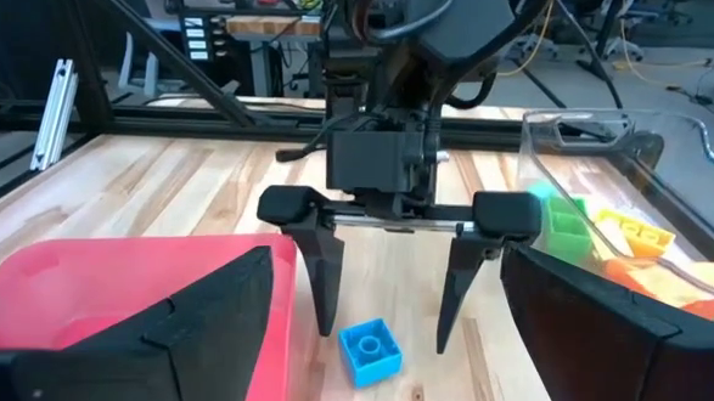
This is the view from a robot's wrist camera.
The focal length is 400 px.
distance from camera to the spot at pixel 634,156? -> ~49.3 cm.
What's the z-distance of the spot at pixel 50,198 from the camera? -> ~43.4 cm.
What is the distance between the camera and the spot at pixel 333,328? -> ~29.4 cm.
From the camera, how far is the spot at pixel 360,287? -> ~33.0 cm.
Depth estimate for the spot at pixel 130,226, please. -> ~39.4 cm.
What depth would a depth sensor at the camera report for the spot at pixel 586,226? -> ~28.3 cm.
how far between the spot at pixel 634,156 and the spot at pixel 173,50 -> ~60.7 cm.
What's the depth of the spot at pixel 173,50 in this frame? -> ~51.5 cm.
